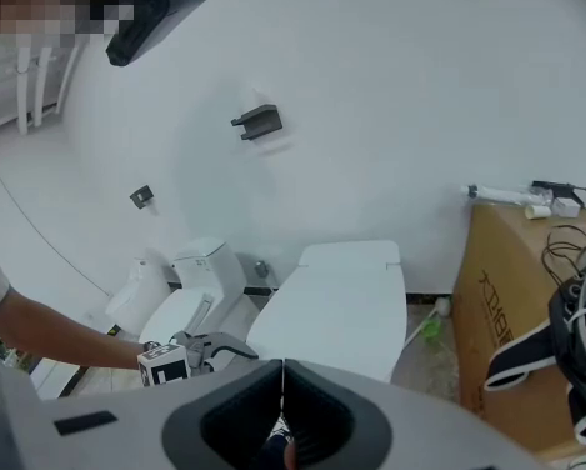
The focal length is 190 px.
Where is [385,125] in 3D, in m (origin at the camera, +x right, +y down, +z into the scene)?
(0.330, -0.403, 0.623)

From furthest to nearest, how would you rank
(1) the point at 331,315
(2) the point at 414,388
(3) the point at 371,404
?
(2) the point at 414,388 → (1) the point at 331,315 → (3) the point at 371,404

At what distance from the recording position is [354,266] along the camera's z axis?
668 millimetres

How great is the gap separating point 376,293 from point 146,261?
5.948 feet

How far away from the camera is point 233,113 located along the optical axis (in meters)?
0.772

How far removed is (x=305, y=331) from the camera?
0.501 m

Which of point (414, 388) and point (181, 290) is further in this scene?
point (181, 290)

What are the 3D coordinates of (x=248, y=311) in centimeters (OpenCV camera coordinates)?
(-29.3, 49.5, 113.4)

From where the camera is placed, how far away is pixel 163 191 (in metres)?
1.183

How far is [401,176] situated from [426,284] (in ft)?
1.923

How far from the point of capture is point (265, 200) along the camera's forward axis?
957mm

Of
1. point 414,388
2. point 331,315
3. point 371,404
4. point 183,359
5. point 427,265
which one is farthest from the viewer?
point 427,265

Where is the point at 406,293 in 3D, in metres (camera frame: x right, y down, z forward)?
(0.645, 0.307, 0.943)

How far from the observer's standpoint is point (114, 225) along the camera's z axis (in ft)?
5.528

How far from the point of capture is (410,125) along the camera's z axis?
0.589 m

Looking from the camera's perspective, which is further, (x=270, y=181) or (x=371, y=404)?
(x=270, y=181)

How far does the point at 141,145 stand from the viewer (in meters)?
1.024

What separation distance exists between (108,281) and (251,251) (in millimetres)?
1990

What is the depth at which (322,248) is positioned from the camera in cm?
82.6

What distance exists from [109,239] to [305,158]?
2.427m

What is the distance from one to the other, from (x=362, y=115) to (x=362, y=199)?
0.327 meters

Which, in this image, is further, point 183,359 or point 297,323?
point 297,323

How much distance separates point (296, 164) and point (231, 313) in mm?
869
